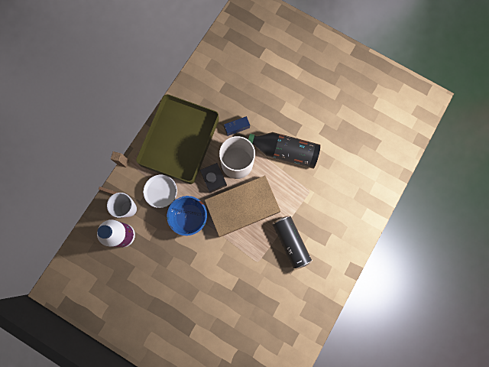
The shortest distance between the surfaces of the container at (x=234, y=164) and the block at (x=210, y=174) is 7 millimeters.
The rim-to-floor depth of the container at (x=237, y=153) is 101 millimeters.
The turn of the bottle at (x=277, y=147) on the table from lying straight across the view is 15 degrees.
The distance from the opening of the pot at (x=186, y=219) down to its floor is 48 millimeters.
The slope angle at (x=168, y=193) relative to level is 0 degrees.
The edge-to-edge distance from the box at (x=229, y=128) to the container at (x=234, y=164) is 39 millimeters.
